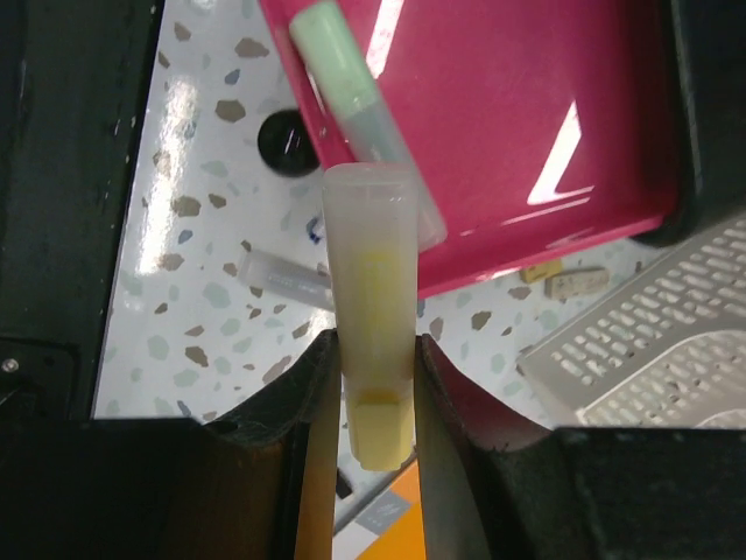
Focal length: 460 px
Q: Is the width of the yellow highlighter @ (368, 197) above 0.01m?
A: yep
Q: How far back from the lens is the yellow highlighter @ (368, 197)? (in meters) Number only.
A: 0.107
